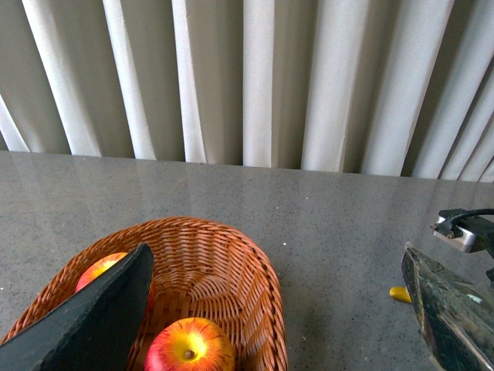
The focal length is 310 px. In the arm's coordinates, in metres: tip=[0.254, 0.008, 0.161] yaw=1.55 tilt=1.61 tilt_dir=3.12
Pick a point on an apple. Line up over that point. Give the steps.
Apple: at (193, 344)
Spot straight below the gripper: below the image
Offset right in the image ≈ -0.048 m
Offset up in the image ≈ 0.081 m
Image right, in the arm's axes = (cos(yaw), sin(yaw)) = (cos(1.55), sin(1.55)) = (0.021, 1.000)
Image up, in the arm's axes = (-sin(yaw), cos(yaw)) = (-1.000, 0.021)
Move = offset right * image right + offset up * image up = -0.048 * (0.021, 1.000) + 0.081 * (-1.000, 0.021) = (-0.082, -0.046) m
Target = tip + move = (0.254, 0.008) + (-0.082, -0.046) = (0.172, -0.038) m
Length of the move = sqrt((-0.082)^2 + (-0.046)^2) = 0.094 m
Lined up already (within 0.02 m)? 0.094 >= 0.02, so no
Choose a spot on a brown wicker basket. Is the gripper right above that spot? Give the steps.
Brown wicker basket: at (211, 273)
Spot straight below the gripper: below the image
Offset right in the image ≈ -0.047 m
Offset up in the image ≈ 0.218 m
Image right, in the arm's axes = (cos(yaw), sin(yaw)) = (cos(1.55), sin(1.55)) = (0.021, 1.000)
Image up, in the arm's axes = (-sin(yaw), cos(yaw)) = (-1.000, 0.021)
Move = offset right * image right + offset up * image up = -0.047 * (0.021, 1.000) + 0.218 * (-1.000, 0.021) = (-0.219, -0.042) m
Target = tip + move = (0.254, 0.008) + (-0.219, -0.042) = (0.035, -0.034) m
Length of the move = sqrt((-0.219)^2 + (-0.042)^2) = 0.223 m
Lined up (within 0.02 m)? 0.223 >= 0.02, so no
